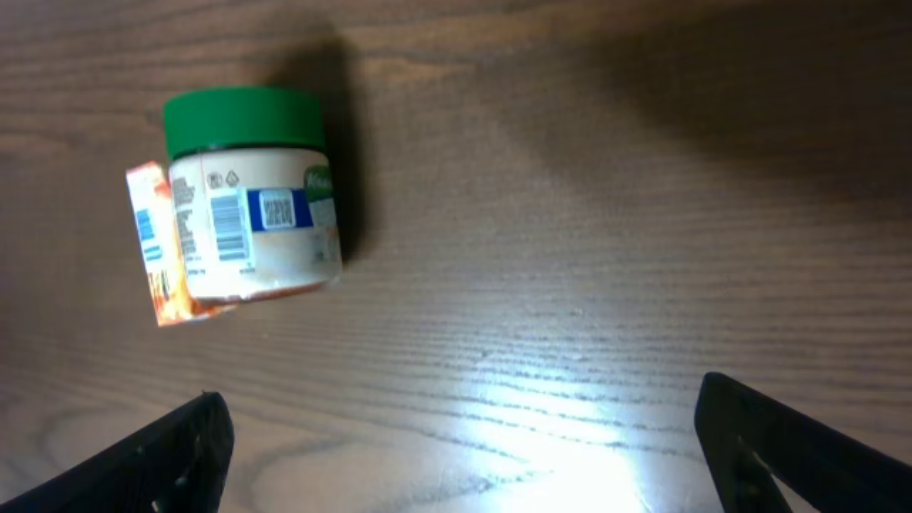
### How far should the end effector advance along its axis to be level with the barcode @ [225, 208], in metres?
0.095 metres

